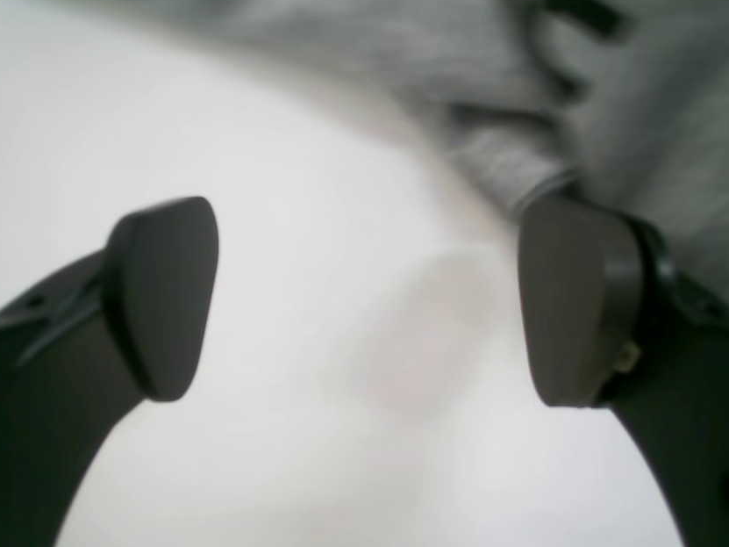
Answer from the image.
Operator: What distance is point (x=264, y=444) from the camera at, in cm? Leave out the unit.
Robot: 14.6
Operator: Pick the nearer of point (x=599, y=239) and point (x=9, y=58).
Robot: point (x=599, y=239)
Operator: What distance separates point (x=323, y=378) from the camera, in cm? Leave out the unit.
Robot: 14.1
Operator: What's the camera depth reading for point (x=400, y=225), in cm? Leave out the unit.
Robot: 13.2
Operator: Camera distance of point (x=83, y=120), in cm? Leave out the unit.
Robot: 15.3
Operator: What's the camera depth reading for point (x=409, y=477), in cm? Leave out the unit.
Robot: 13.8
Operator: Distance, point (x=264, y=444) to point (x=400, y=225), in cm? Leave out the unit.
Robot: 7.8
